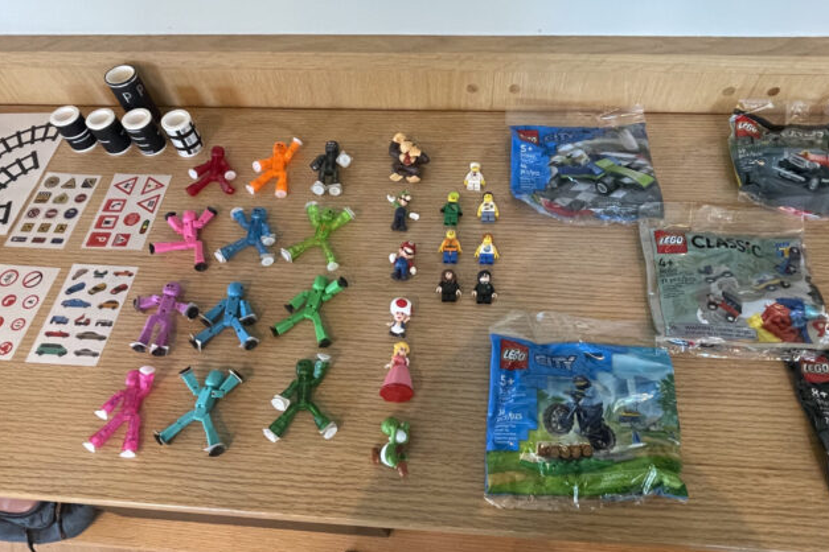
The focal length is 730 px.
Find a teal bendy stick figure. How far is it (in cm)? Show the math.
Location: (202, 406)
Opposite edges: (165, 444), (220, 371)
Apparent size = √((220 - 165)² + (444 - 371)²) = 91 px
Actual size ≈ 7.1 cm
Depth = focal length · actual size / apparent size = 730 · 7.1 / 91 = 57.0 cm
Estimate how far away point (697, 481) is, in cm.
52.5
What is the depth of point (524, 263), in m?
0.64
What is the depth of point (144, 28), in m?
0.72
